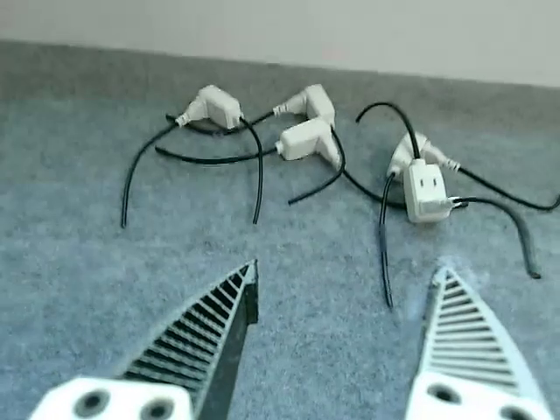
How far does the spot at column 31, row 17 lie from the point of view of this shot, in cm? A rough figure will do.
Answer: ~47 cm
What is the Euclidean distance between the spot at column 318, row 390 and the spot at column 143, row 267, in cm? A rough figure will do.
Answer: ~15 cm
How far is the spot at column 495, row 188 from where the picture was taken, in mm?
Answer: ~372 mm
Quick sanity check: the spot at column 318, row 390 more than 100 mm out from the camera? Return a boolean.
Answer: True
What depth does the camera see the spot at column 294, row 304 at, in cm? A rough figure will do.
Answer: ~29 cm
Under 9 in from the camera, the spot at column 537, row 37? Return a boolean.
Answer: False
